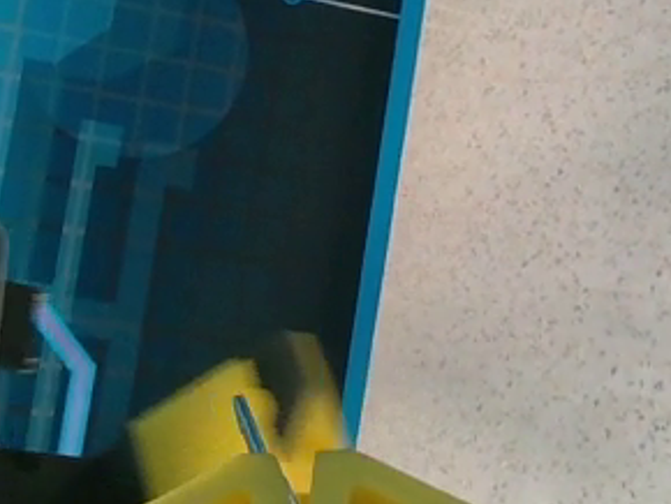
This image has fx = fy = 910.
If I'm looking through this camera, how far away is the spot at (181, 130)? 0.733 m
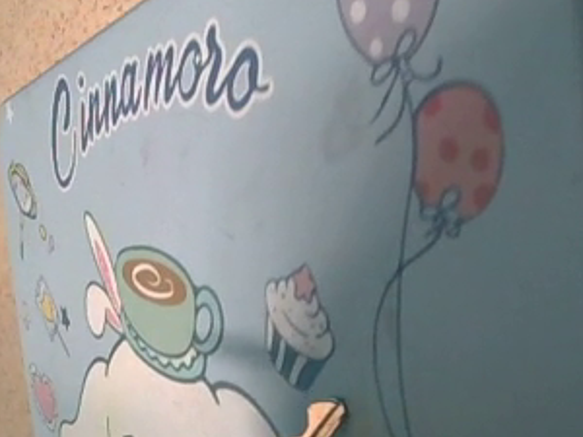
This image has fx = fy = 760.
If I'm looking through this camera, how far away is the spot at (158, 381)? 0.136 m
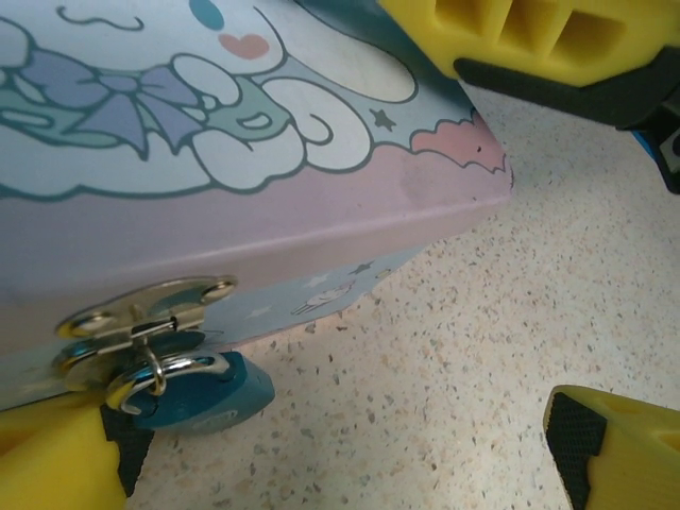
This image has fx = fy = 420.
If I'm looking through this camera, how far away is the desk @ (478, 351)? 0.172 m
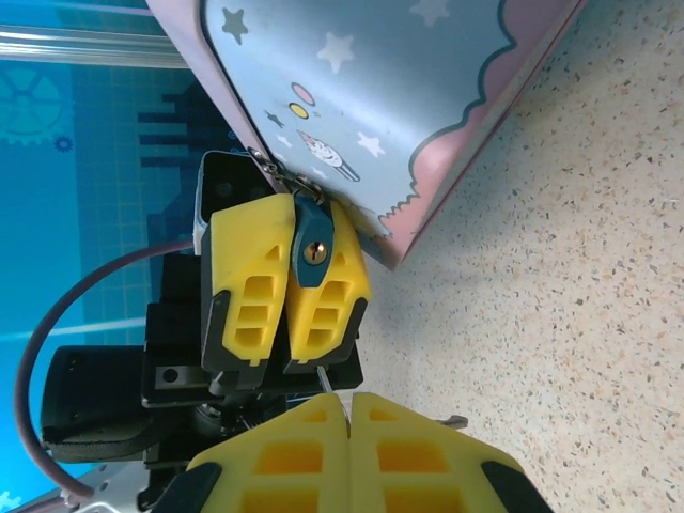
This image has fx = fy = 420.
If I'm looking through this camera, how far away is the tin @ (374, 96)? 0.074 m
